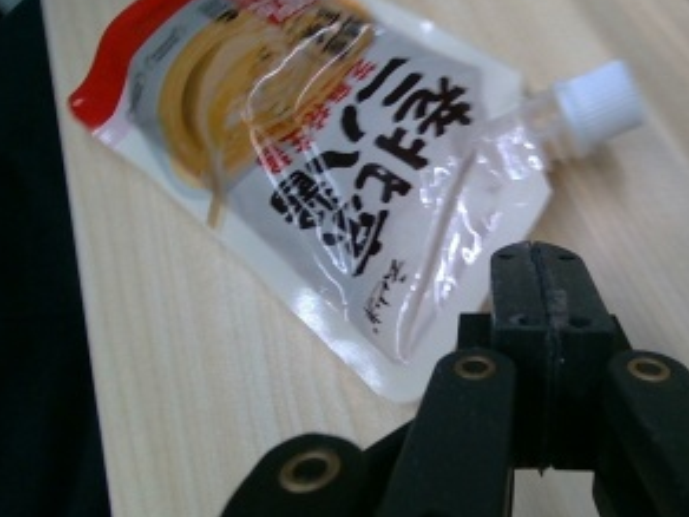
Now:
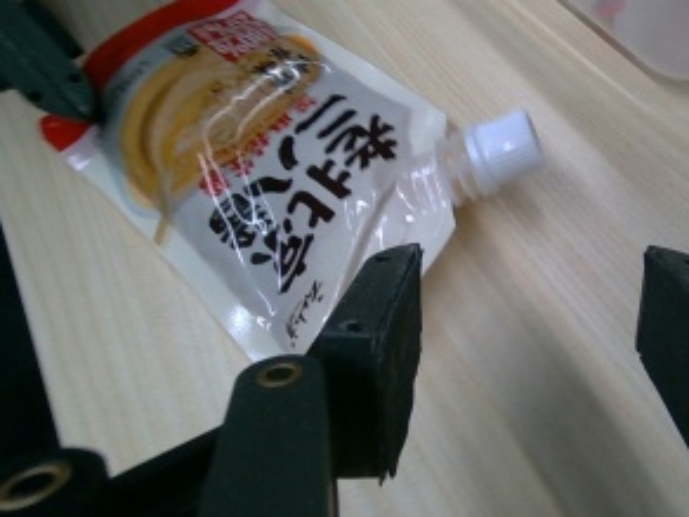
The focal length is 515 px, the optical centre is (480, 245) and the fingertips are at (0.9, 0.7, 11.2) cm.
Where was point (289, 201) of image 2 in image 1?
[357, 176]
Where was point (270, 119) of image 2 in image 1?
[326, 88]
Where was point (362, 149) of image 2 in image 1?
[434, 115]
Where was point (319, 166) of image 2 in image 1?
[388, 135]
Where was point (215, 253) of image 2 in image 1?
[279, 235]
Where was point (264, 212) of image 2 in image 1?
[330, 189]
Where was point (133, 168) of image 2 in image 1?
[177, 145]
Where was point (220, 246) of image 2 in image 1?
[284, 227]
